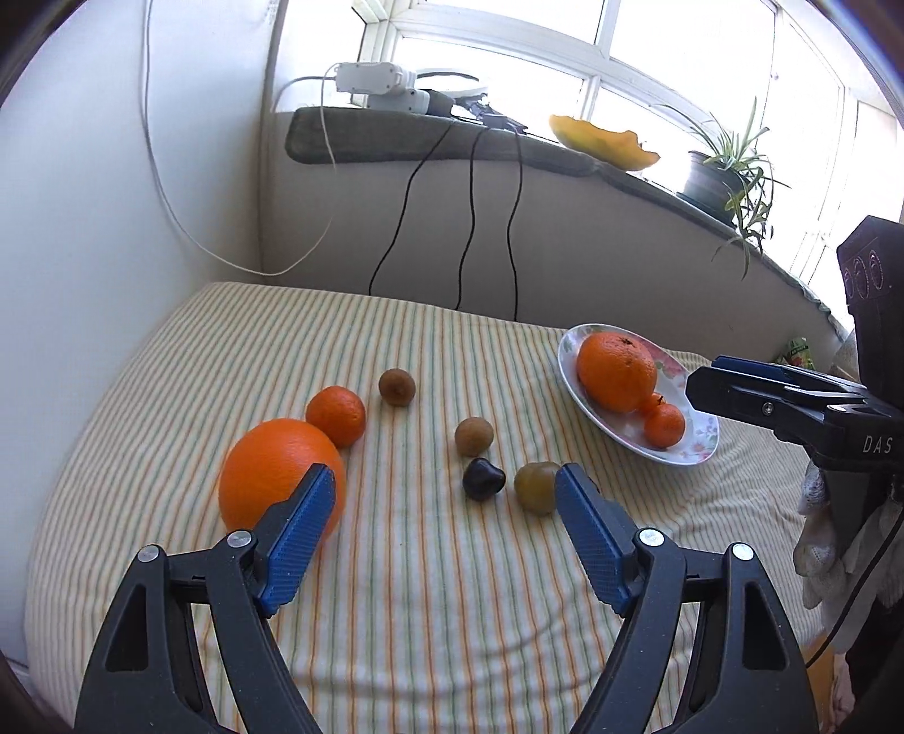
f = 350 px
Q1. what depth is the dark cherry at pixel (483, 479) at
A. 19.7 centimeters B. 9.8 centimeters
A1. A

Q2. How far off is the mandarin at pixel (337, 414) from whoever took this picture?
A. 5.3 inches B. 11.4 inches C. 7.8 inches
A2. C

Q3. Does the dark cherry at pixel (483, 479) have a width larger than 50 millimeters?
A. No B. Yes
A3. A

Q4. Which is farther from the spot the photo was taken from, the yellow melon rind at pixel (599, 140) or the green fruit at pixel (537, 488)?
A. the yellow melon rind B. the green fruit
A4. A

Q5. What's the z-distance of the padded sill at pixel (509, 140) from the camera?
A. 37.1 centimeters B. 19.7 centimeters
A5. A

